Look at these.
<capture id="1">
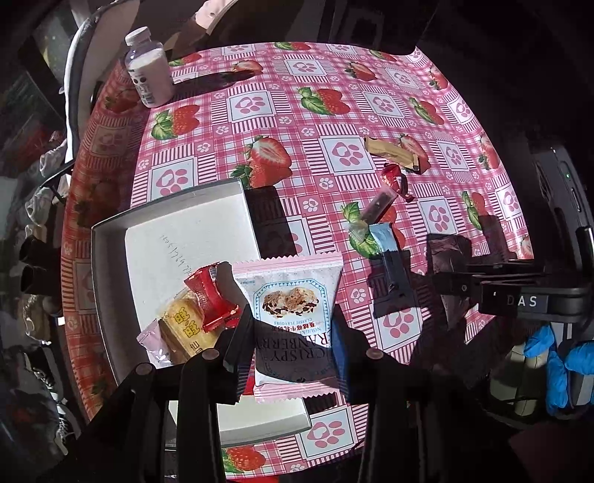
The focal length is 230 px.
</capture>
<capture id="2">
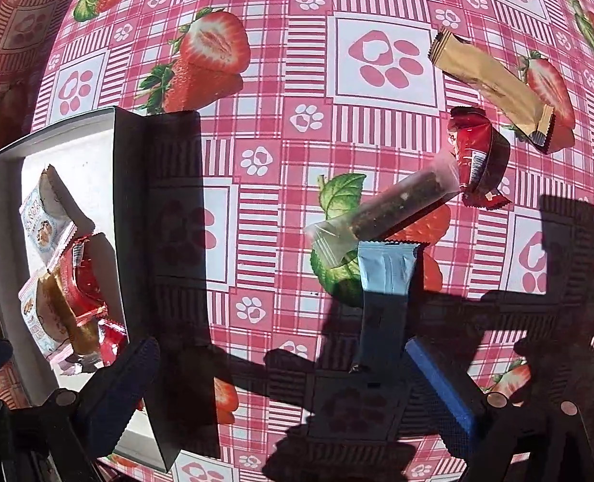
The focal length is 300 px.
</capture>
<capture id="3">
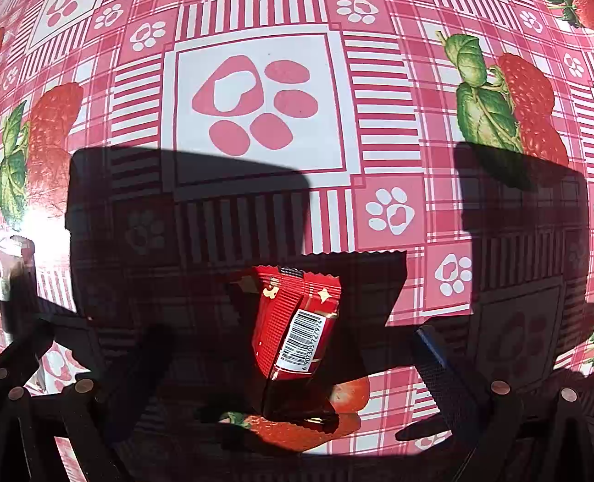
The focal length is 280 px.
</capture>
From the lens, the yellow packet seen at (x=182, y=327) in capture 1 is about 218 mm away.
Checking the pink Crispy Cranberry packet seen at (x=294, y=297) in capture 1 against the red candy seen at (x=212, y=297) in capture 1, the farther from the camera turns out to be the red candy.
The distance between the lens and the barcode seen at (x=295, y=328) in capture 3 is 79 mm.
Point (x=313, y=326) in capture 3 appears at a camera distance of 77 mm.
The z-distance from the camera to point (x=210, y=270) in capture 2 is 187 mm.
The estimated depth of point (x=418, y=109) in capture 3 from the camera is 99 mm.
